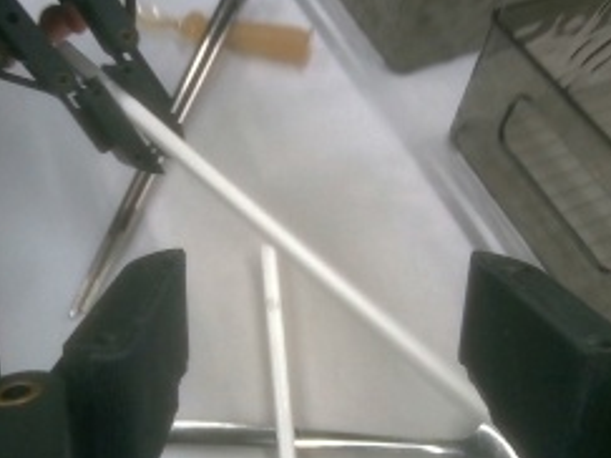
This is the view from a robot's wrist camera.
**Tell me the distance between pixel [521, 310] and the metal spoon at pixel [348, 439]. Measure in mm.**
~149 mm

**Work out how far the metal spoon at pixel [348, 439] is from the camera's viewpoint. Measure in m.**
~0.214 m

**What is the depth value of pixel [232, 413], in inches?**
~8.6 in

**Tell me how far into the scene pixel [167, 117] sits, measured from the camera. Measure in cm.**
~21.2 cm

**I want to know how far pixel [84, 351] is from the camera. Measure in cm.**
~6.8 cm

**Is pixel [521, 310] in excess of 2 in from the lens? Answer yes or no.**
yes

